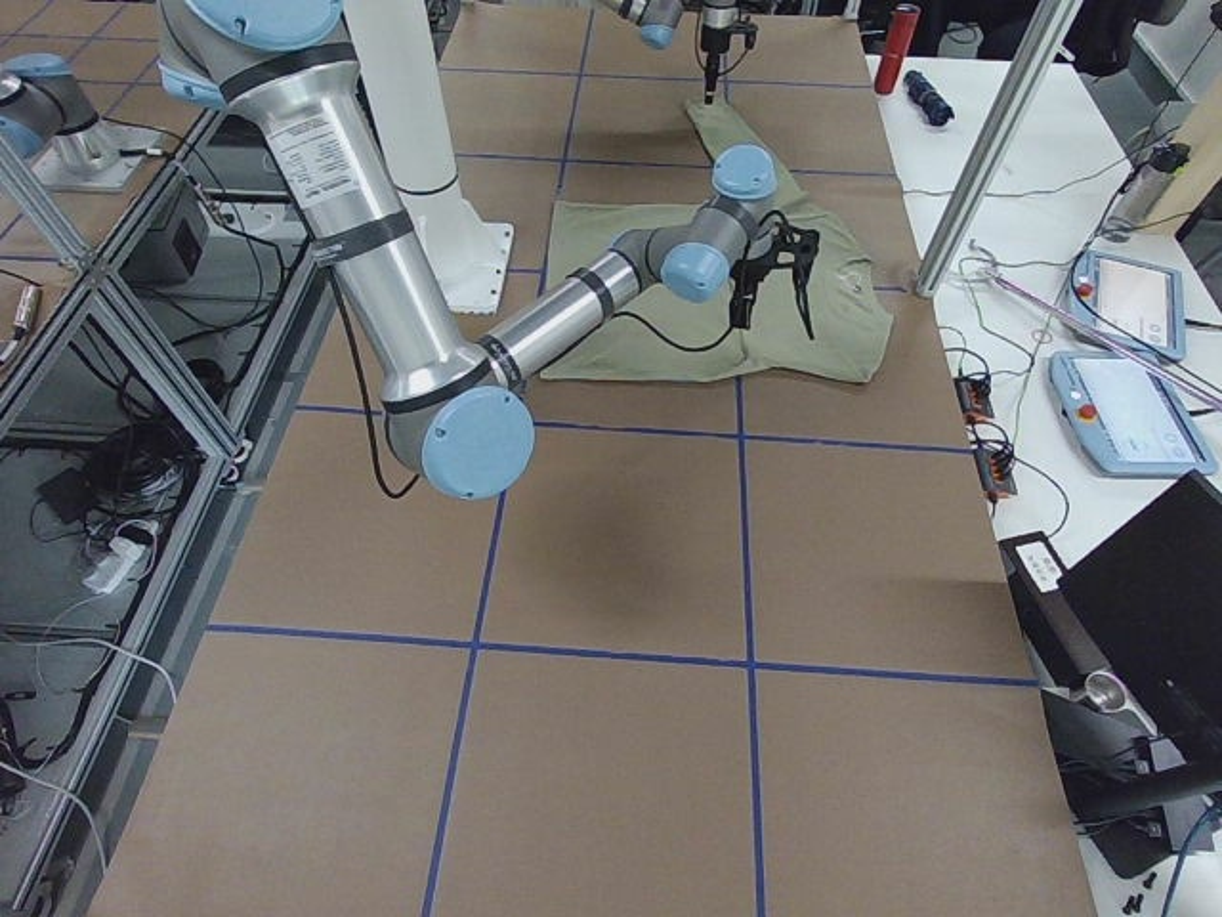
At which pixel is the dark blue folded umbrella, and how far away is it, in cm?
(928, 102), 200.9 cm
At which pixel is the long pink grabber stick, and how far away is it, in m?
(1146, 362), 1.437 m
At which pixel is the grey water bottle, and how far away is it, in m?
(1146, 182), 1.660 m
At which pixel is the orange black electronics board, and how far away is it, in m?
(974, 390), 1.379 m
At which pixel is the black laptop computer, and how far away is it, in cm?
(1148, 598), 87.5 cm
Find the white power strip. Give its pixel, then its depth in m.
(109, 574), 1.851 m
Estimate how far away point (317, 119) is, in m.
0.58
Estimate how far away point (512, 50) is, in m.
2.03
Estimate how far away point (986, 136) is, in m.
1.17
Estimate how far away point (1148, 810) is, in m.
0.96
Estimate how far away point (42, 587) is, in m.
1.86
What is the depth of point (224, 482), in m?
2.11
